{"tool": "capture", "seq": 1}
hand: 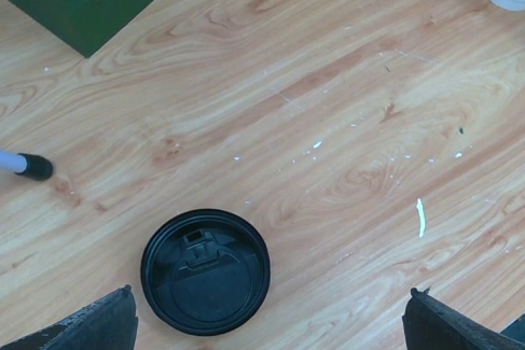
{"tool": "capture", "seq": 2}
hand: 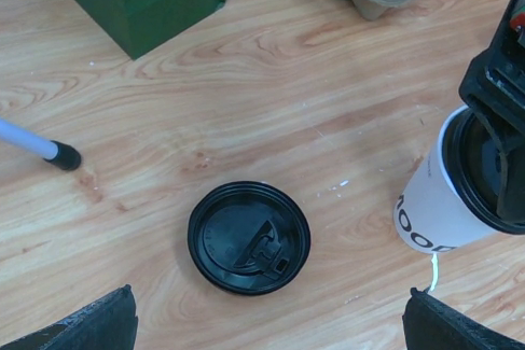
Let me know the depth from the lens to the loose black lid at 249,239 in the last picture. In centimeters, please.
It's roughly 36.2 cm from the lens.
